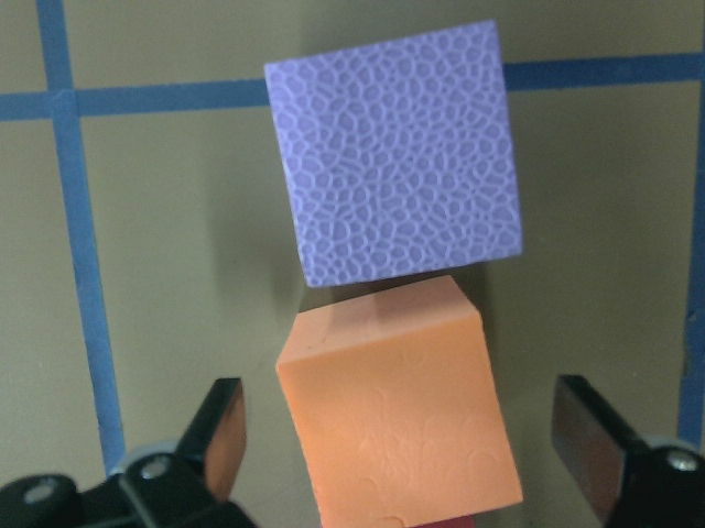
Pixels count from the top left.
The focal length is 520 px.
Do you know how wide the purple block at 392,129 is? Round it.
Answer: 0.06 meters
Can you tell how far the orange block at 386,374 is from the camera? Round it.
Answer: 0.15 meters
At what distance from the camera does the purple block at 392,129 appear? Round it.
Answer: 0.13 meters
